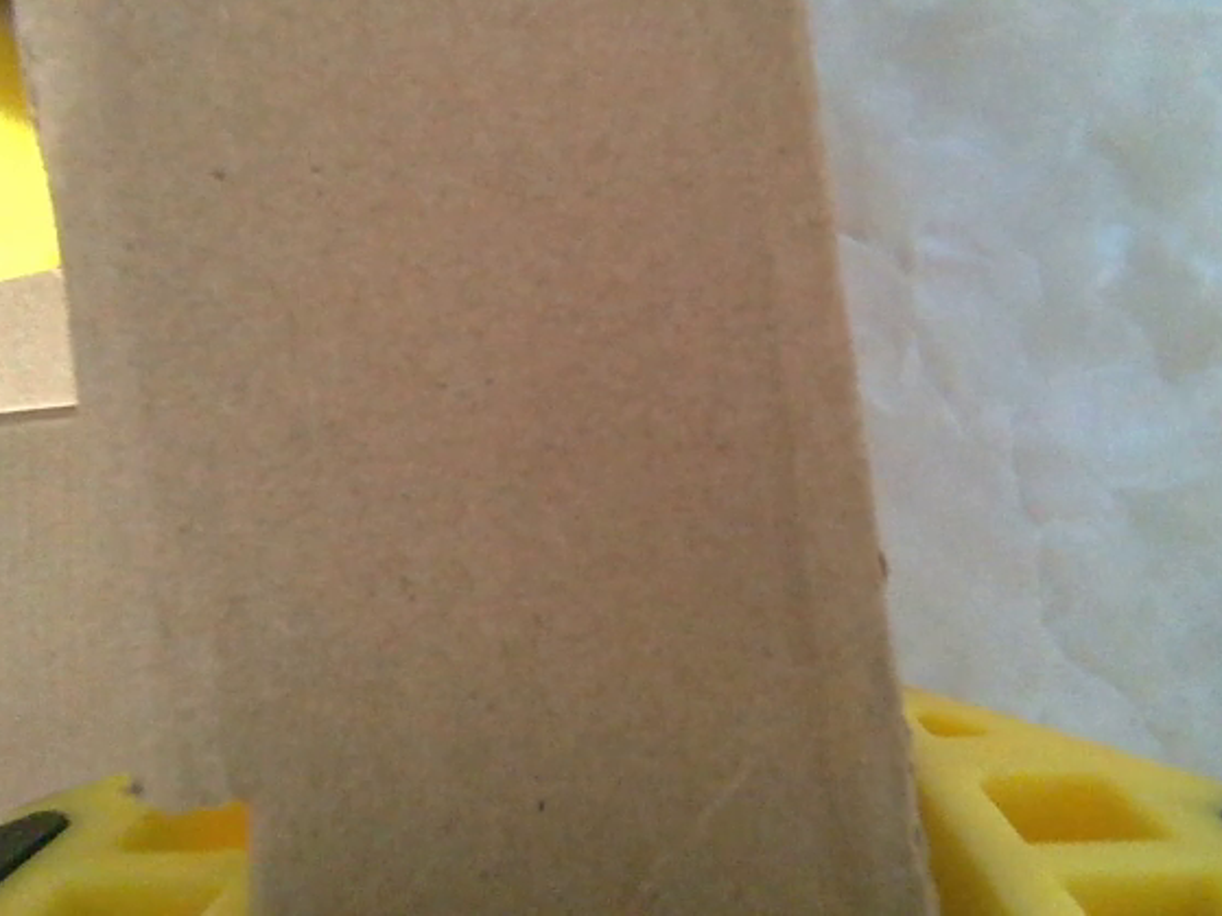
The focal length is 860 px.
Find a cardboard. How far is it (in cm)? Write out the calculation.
Location: (464, 357)
Opposite edges: (85, 453), (852, 364)
Size in the image = sqrt((852 - 85)**2 + (453 - 364)**2) = 772 px
True size ~ 4.6 cm
Distance = focal length * true size / size in the image = 860 * 4.6 / 772 = 5.1 cm
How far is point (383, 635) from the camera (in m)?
0.049
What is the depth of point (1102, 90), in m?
0.217
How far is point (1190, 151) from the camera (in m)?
0.216
